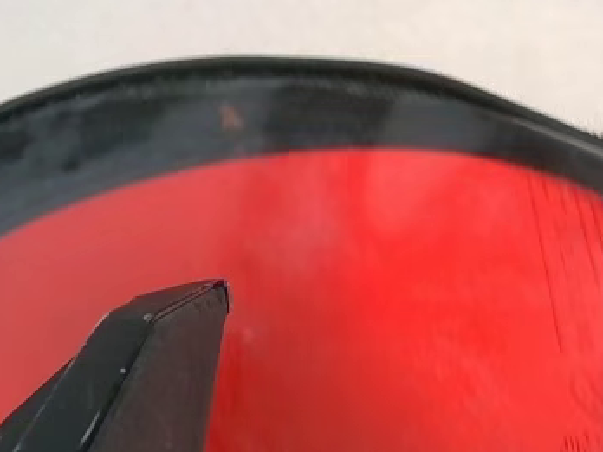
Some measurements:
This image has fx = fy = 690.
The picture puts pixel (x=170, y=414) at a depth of three inches.
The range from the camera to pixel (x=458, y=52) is six inches.
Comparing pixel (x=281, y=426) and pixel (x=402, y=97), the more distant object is pixel (x=402, y=97).
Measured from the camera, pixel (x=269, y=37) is six inches away.
